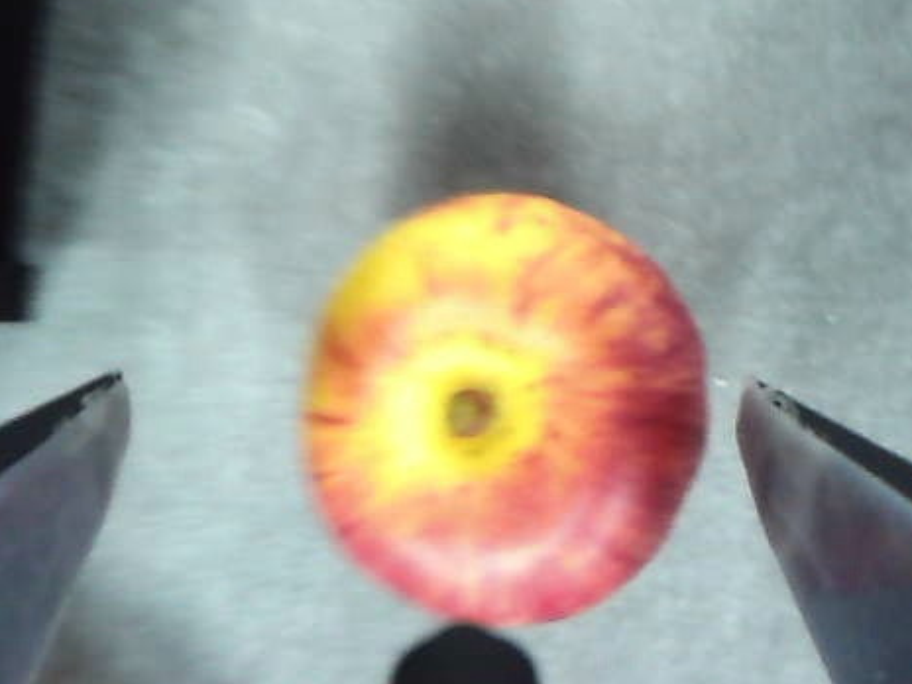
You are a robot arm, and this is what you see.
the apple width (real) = 6cm
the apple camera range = 14cm
